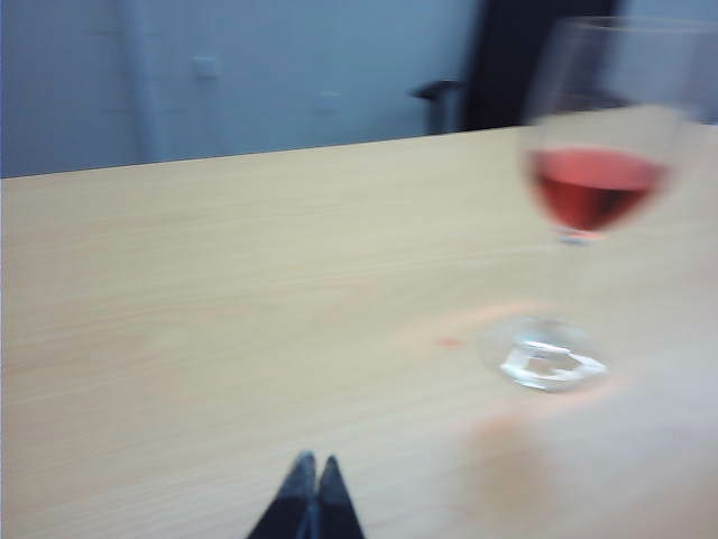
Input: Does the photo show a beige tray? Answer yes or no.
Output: no
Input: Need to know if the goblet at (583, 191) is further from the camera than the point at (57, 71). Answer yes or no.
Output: no
